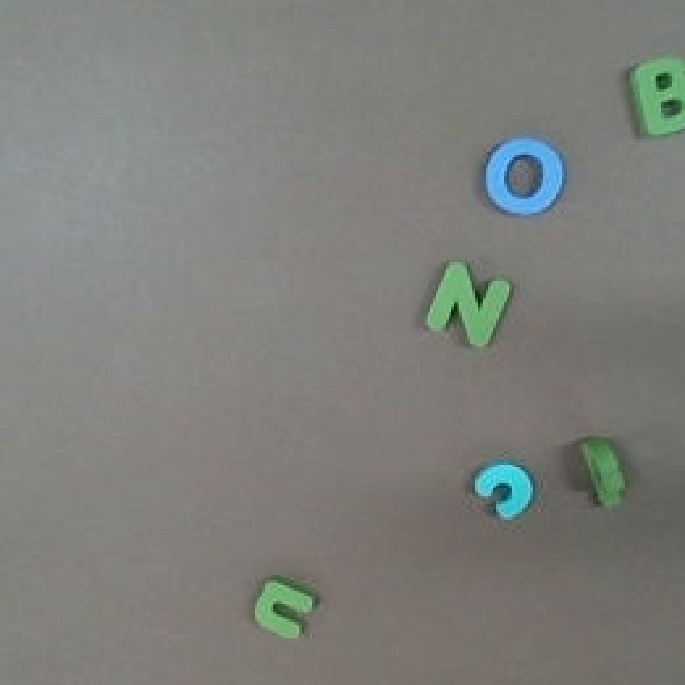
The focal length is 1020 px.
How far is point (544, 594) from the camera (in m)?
0.479
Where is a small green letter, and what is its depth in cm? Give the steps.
Pixel: (665, 98)
Edge pixels: (656, 59), (677, 132)
Size in the image = sqrt((677 - 656)^2 + (132 - 59)^2) = 76 px
True size ≈ 3.2 cm
Depth = focal length * true size / size in the image = 1020 * 3.2 / 76 = 42.9 cm
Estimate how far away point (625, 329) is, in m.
0.459
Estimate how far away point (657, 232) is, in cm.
45.2
